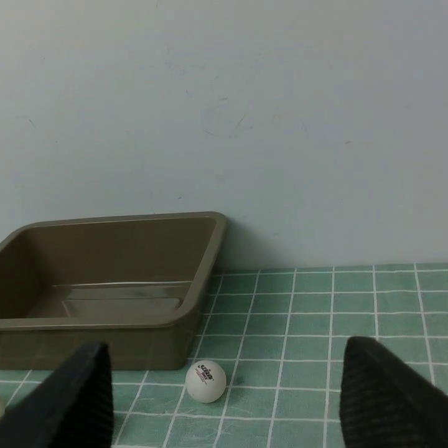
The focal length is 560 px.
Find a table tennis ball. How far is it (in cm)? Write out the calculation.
Location: (206, 380)
Endpoints: (205, 360), (205, 402)
Size in pixels = 402 − 360 = 42 px
True size ≈ 3.9 cm
Depth = focal length × true size ÷ size in pixels = 560 × 3.9 ÷ 42 = 52.0 cm
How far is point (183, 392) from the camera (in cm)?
57.3
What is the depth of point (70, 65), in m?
0.659
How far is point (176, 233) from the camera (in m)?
0.724
